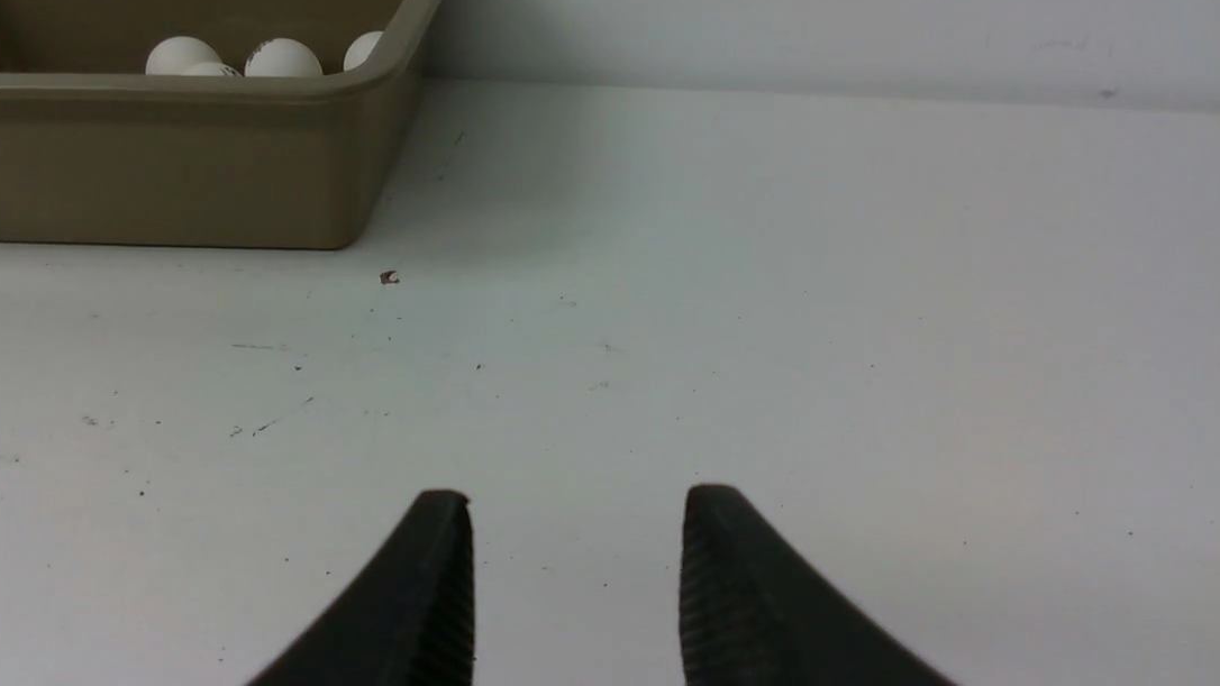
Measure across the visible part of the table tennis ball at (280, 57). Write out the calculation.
True span ≈ 3.4 cm
Endpoints: (248, 57), (316, 57)
Span in pixels = 316 - 248 = 68 px
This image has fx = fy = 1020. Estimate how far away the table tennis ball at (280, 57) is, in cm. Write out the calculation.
Depth = focal length × true span / span in pixels = 1020 × 3.4 / 68 = 51.0 cm
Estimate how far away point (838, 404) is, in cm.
35.4
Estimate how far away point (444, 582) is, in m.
0.094
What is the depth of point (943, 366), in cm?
36.8
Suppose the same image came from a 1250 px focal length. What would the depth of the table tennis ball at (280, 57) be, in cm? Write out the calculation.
Depth = focal length × true span / span in pixels = 1250 × 3.4 / 68 = 62.5 cm
